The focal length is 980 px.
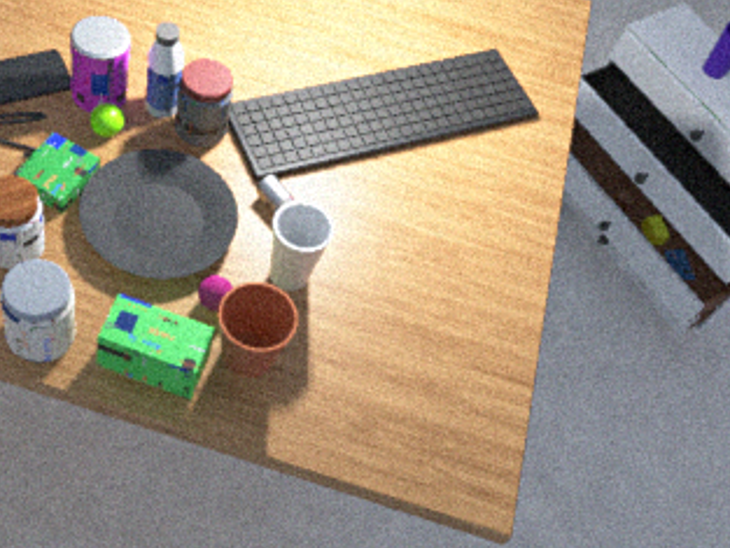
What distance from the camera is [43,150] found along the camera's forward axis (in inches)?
46.90

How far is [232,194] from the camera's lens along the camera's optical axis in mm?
1229

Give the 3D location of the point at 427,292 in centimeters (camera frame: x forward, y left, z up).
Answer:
(124.4, -7.7, -2.4)

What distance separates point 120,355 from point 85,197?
0.779ft

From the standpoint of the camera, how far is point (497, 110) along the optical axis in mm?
1419

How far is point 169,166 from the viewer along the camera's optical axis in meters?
1.241

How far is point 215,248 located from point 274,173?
14.7 cm

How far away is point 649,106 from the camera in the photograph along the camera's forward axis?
2.480m

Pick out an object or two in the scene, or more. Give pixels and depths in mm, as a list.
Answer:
- keyboard [376,113]: 1366 mm
- box [155,346]: 1037 mm
- bottle [164,71]: 1227 mm
- jar [204,103]: 1218 mm

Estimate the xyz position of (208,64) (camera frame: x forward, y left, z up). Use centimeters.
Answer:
(123.4, 19.8, 26.5)

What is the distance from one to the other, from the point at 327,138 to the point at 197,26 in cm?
27.1

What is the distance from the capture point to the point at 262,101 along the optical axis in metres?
1.332

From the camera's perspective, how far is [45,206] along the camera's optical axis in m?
1.181

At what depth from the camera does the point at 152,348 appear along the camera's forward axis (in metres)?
1.035
